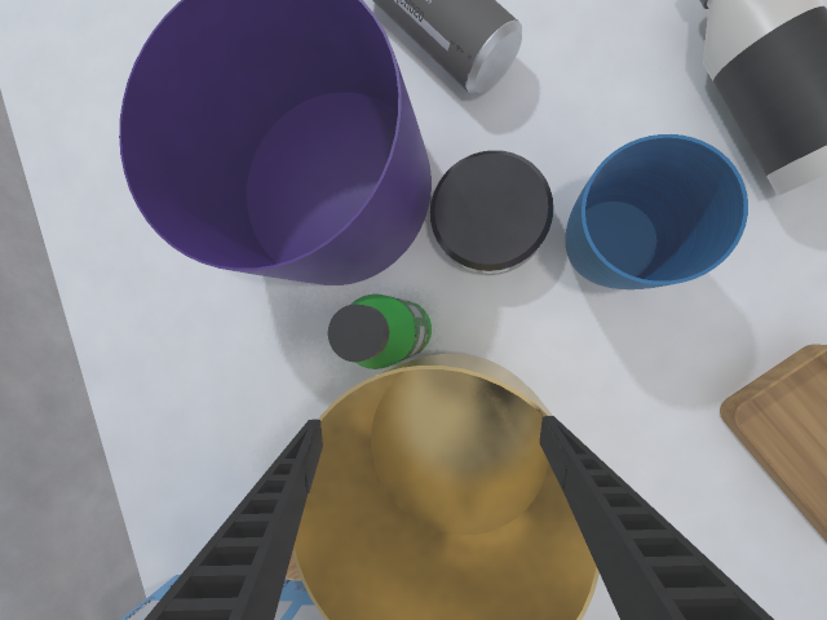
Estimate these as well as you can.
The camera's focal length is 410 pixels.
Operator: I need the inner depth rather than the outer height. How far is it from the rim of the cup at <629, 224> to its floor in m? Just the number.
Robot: 0.09
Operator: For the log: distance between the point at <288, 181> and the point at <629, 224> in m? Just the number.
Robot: 0.27
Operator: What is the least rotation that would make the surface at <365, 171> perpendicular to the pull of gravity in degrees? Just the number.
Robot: 0
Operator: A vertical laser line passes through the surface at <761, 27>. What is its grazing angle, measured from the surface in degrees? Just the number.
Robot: 58
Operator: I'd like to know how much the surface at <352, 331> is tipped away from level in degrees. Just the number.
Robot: 0
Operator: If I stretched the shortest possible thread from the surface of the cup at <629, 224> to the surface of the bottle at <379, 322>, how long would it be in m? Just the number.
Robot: 0.11
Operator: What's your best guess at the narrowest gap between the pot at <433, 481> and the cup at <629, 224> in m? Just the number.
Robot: 0.08
